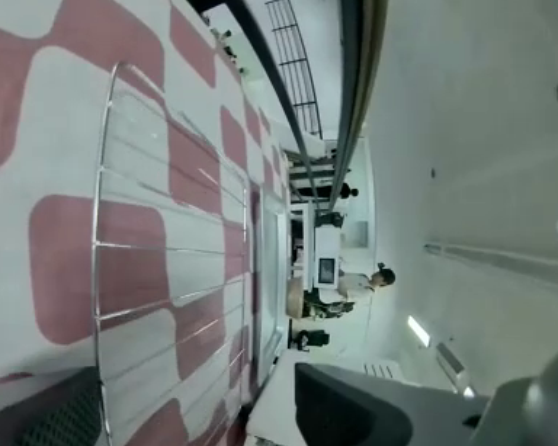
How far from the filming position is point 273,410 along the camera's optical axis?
0.261m

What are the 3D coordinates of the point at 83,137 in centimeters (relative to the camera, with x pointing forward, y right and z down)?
(7.3, -8.3, -4.5)

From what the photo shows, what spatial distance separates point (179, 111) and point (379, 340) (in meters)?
6.790

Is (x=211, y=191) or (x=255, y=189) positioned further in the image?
(x=255, y=189)

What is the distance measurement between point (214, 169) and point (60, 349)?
195 mm

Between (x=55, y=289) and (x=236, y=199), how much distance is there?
21.9 cm

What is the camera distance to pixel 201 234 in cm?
17.5

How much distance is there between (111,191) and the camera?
88mm

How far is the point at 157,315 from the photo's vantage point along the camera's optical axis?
112mm

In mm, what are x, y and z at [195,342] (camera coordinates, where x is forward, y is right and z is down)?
(153, -64, 98)

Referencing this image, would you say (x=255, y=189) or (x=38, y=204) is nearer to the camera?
(x=38, y=204)

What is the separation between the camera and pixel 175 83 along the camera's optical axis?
152 millimetres

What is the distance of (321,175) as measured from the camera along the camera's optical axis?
66.17 inches

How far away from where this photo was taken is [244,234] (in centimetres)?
28.6

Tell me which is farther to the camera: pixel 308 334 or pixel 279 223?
pixel 308 334

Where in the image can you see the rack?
(170, 324)

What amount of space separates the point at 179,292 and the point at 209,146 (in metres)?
0.143

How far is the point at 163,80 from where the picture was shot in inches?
5.43
